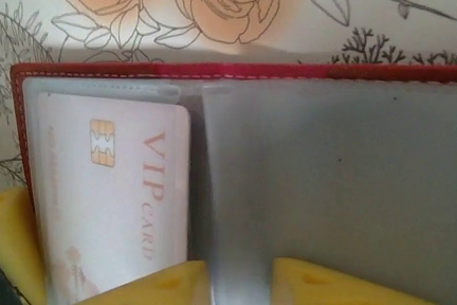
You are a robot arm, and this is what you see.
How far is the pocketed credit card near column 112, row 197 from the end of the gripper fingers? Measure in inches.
The gap between the jaw tips and the pocketed credit card near column 112, row 197 is about 1.5 in.
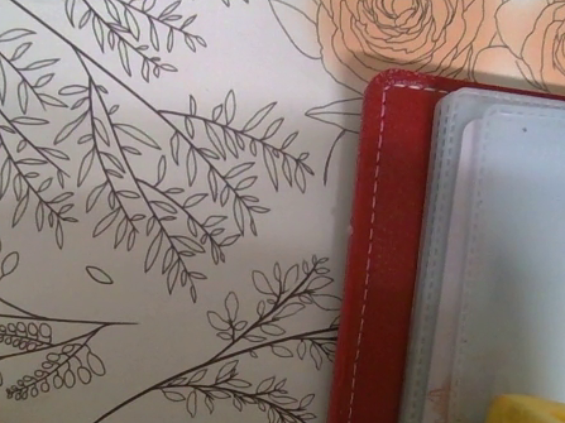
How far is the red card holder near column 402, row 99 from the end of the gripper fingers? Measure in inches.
The gap between the jaw tips and the red card holder near column 402, row 99 is about 2.8 in.
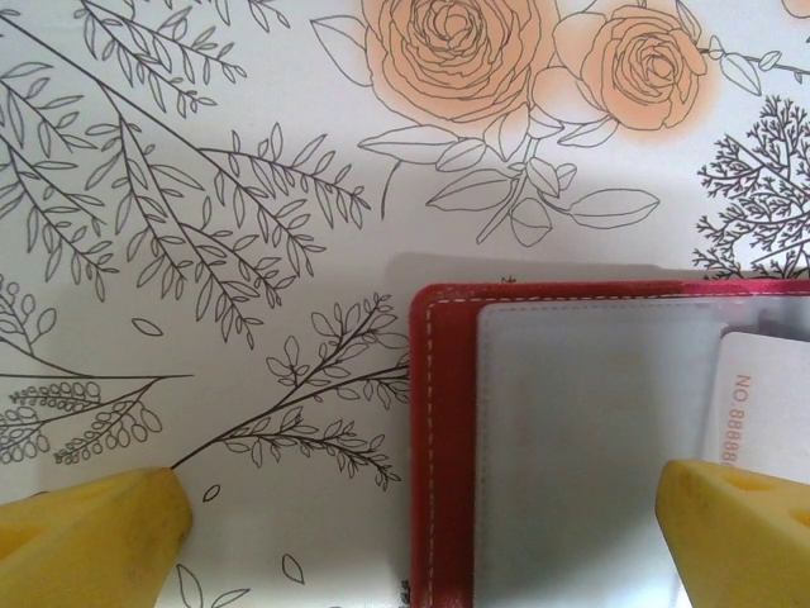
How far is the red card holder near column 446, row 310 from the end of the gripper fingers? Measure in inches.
The gap between the jaw tips and the red card holder near column 446, row 310 is about 1.3 in.
